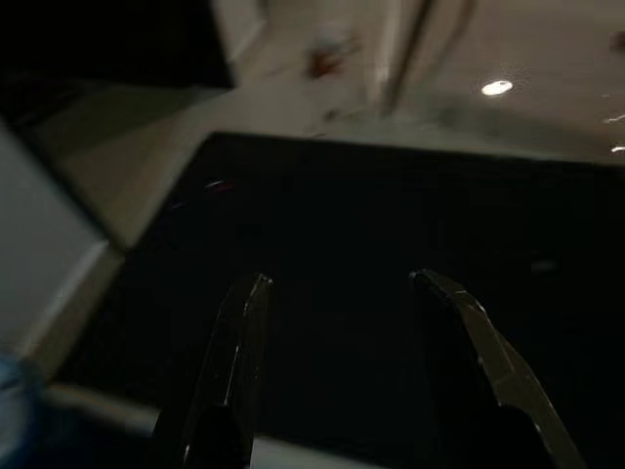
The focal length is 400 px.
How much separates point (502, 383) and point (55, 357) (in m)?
1.043

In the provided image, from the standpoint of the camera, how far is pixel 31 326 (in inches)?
33.36

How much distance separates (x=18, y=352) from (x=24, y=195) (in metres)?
0.322

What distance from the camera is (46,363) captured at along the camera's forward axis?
2.821 feet

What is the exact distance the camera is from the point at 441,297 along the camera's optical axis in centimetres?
8.8

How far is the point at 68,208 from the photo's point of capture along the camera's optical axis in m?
0.893

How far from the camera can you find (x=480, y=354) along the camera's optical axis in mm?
72

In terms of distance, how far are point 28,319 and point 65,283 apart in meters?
0.100

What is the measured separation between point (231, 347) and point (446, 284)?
53 mm

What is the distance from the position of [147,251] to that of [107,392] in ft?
1.146

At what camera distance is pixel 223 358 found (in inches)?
2.87

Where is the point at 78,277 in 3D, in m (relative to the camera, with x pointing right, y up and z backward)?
(-0.552, -0.103, -0.925)

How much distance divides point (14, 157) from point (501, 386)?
3.230 ft

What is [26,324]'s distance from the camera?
841 mm

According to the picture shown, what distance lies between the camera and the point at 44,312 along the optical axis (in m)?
0.866

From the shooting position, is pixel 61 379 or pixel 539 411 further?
pixel 61 379

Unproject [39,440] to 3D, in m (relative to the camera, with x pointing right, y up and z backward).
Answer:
(-0.421, -0.314, -0.607)

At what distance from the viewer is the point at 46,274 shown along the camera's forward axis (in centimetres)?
86.6

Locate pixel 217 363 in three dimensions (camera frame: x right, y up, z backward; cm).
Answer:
(-1.8, -2.3, -7.2)
